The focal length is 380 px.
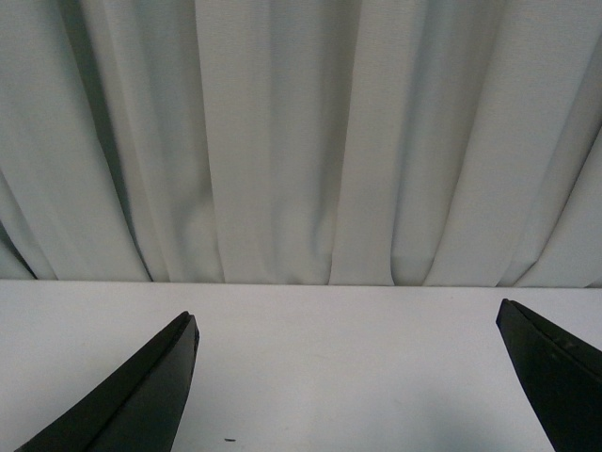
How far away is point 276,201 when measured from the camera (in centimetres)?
42.7

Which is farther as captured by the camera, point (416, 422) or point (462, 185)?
point (462, 185)

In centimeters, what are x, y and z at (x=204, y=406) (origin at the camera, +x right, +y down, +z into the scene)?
(-9.5, 17.2, 36.5)

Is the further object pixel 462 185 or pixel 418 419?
pixel 462 185

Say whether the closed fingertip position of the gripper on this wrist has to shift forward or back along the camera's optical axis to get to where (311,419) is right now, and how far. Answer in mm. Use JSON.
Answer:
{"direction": "forward", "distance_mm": 251}

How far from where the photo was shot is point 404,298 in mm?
490

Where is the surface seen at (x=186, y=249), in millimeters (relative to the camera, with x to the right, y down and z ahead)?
(-151, 24, 493)

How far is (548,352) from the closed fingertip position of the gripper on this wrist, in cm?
5.0

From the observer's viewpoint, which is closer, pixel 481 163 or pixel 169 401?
pixel 169 401

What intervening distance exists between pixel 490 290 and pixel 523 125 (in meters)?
0.237

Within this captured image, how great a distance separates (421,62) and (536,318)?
0.312 metres

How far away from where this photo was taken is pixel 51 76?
0.358 metres

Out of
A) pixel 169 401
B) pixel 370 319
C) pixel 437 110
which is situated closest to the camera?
pixel 169 401

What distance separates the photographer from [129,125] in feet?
1.257

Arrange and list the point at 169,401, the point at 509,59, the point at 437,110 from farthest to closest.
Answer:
the point at 437,110
the point at 509,59
the point at 169,401

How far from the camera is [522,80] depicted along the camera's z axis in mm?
330

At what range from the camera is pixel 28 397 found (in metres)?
0.378

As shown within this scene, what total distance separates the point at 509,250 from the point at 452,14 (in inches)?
10.74

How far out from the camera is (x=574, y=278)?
1.599 ft

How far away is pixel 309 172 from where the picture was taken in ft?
1.339

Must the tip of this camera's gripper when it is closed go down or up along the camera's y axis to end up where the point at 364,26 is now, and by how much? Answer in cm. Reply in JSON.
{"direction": "up", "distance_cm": 19.4}

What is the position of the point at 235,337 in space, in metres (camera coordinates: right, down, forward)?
(-0.077, 0.126, 0.440)

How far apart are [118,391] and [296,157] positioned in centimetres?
34.6

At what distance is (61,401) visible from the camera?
0.373m

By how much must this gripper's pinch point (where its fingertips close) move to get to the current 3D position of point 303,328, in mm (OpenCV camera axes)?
(-6, 95, 351)

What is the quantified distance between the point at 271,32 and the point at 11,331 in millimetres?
459

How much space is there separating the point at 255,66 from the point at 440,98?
7.21 inches
